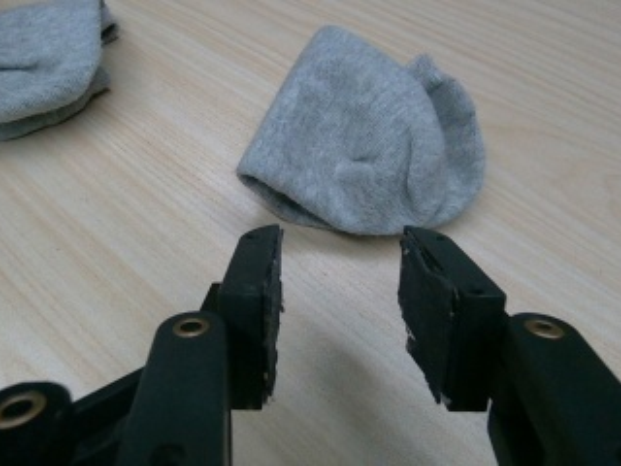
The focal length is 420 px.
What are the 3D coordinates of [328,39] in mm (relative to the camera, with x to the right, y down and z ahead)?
(7, -72, 158)

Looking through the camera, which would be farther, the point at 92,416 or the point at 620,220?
the point at 620,220

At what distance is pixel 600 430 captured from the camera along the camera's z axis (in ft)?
0.162

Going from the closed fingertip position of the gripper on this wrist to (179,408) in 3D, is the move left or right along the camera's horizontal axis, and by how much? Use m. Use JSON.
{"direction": "left", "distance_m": 0.024}

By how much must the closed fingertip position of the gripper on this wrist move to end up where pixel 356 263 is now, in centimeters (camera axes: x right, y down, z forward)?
(0.9, 0.4, 3.4)

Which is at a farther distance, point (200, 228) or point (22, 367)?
point (200, 228)

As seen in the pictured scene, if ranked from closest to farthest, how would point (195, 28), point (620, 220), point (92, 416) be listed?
1. point (92, 416)
2. point (620, 220)
3. point (195, 28)

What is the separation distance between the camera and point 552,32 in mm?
228

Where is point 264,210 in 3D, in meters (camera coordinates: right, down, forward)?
(-0.017, -0.008, 0.156)

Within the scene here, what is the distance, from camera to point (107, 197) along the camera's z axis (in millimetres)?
157

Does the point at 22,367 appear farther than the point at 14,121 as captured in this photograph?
No

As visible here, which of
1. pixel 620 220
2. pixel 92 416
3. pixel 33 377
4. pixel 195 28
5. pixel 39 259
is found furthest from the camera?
pixel 195 28

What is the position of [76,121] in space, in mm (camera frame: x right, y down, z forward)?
(-99, -47, 177)

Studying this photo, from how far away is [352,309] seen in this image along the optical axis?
0.449ft

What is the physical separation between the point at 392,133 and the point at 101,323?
0.112 meters

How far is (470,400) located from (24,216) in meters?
0.156

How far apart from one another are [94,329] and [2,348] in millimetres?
26

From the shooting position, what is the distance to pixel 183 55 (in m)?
0.203

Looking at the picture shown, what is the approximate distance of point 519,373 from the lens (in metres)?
0.063

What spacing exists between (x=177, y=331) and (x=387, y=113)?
0.106 metres

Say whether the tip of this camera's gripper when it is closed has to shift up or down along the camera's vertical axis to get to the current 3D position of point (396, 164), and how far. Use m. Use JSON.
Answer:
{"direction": "up", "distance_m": 0.029}

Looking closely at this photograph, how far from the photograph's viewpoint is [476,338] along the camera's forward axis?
0.236 ft

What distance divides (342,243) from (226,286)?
8.2 centimetres

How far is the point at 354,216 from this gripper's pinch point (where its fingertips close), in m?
0.034

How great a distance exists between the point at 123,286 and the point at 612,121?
0.710 ft

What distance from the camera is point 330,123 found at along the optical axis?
0.492 feet

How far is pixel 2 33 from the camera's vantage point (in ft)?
0.581
